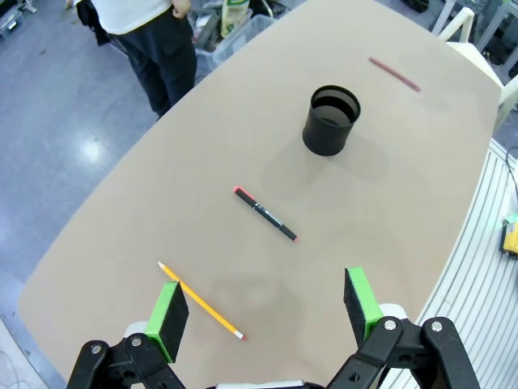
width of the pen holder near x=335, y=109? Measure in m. The pen holder near x=335, y=109: about 0.072 m.
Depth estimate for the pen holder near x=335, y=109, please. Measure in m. The depth is 0.499 m.
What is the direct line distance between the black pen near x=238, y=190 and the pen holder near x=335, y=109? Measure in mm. It's about 225 mm.
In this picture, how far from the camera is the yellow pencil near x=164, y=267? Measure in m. Close to 0.453 m.
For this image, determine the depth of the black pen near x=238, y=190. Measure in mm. Roughly 492 mm.
